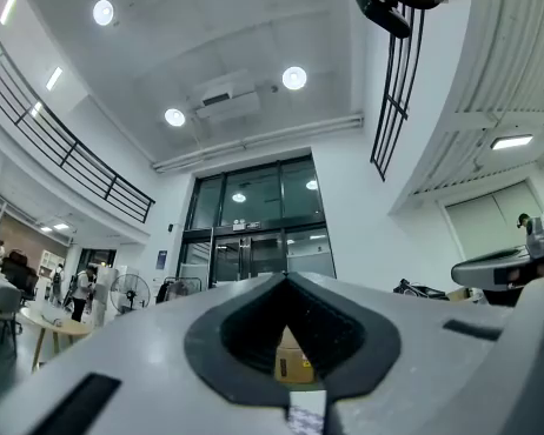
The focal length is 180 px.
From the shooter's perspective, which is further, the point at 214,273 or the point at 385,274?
the point at 214,273

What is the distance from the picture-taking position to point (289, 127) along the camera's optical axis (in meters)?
4.445

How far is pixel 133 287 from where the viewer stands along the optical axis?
3472 mm

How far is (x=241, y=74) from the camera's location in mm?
3093

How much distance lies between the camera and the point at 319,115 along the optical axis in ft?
13.433

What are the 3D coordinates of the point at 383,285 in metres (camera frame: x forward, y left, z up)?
(2.831, -1.938, -1.271)

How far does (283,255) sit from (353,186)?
2.122m

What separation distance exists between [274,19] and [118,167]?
16.141 ft

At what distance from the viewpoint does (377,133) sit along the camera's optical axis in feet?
9.383

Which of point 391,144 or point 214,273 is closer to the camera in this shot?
point 391,144

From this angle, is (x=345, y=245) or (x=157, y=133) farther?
(x=157, y=133)

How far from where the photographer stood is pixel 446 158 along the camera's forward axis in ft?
6.691

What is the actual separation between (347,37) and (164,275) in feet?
21.610

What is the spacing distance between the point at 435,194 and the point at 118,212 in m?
7.186

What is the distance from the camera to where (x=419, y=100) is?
145.5 cm

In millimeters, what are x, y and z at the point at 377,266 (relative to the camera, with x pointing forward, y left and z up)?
(2980, -1898, -952)

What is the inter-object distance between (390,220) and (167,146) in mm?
6181

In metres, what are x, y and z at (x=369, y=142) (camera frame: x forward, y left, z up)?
(3.650, -2.329, 1.729)

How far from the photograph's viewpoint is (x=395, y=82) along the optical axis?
1.773m

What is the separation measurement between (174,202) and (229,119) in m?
2.681

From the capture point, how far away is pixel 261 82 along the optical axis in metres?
3.358
